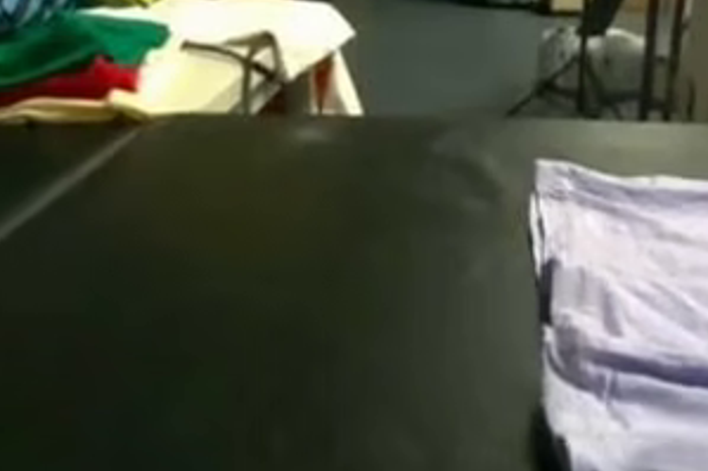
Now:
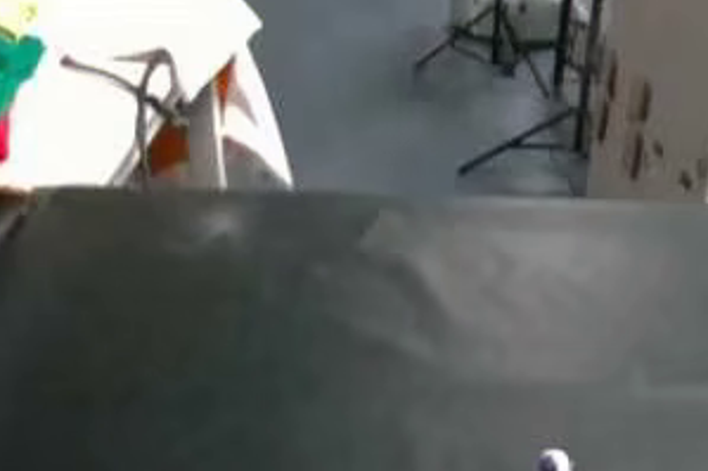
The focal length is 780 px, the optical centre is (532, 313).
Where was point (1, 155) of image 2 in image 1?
[131, 87]
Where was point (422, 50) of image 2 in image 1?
[512, 101]
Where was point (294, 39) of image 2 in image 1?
[392, 96]
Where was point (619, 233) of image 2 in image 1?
[671, 142]
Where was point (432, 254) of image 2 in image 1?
[495, 154]
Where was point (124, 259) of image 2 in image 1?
[226, 155]
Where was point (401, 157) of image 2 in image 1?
hidden
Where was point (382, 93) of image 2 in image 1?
hidden
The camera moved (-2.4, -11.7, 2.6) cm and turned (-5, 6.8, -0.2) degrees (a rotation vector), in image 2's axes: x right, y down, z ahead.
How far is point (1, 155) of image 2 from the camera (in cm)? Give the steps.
Same point in image 1: (131, 87)
Lens distortion: small
Corrected for the turn = (131, 87) rotated by (5, -6.8, 0.2) degrees = (-9, -11)
Shift in y = -11 - 155 = -166 px
Pixels from centre = -11 - 313 = -324 px
Depth = (focal length · move down - pixels from centre · move ahead) / shift = (780 · (-11.7) - (-324) · 2.6) / (-166) = (-9126 - (-842.4)) / (-166) = -8283.6 / (-166) = 49.9 cm
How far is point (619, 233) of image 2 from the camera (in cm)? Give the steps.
Same point in image 1: (671, 142)
Lens distortion: small
Corrected for the turn = (671, 142) rotated by (5, -6.8, 0.2) degrees = (580, 72)
Shift in y = 72 - 233 = -161 px
Pixels from centre = 72 - 313 = -241 px
Depth = (focal length · move down - pixels from centre · move ahead) / shift = (780 · (-11.7) - (-241) · 2.6) / (-161) = (-9126 - (-626.6)) / (-161) = -8499.4 / (-161) = 52.8 cm
